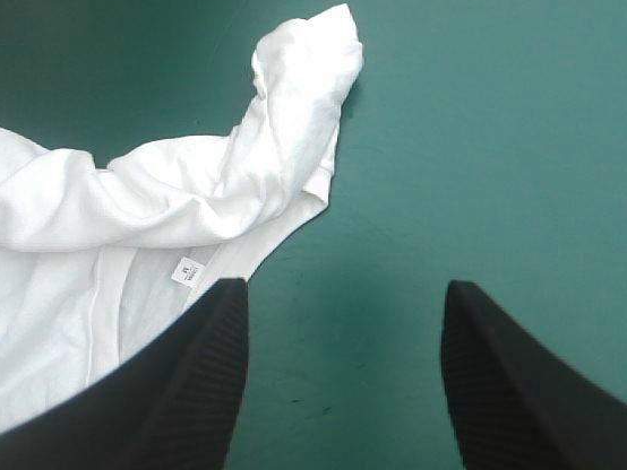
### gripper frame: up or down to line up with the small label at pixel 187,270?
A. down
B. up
A

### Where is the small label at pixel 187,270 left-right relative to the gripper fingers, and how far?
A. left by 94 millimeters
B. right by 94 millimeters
A

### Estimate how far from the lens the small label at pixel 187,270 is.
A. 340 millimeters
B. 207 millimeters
A

